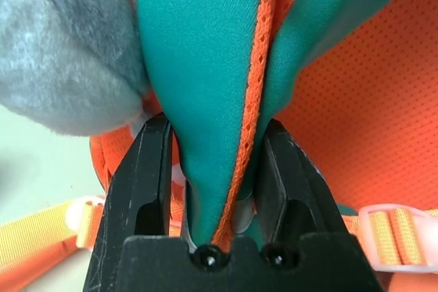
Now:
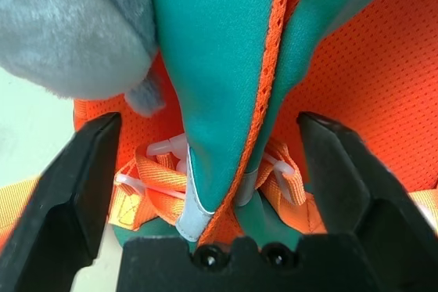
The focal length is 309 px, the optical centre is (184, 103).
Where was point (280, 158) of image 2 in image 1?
hidden
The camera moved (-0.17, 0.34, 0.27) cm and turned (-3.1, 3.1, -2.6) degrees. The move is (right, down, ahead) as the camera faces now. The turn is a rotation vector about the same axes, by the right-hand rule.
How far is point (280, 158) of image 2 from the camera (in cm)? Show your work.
Match in image 1: hidden, so can't triangulate
Depth ~ 13.6 cm
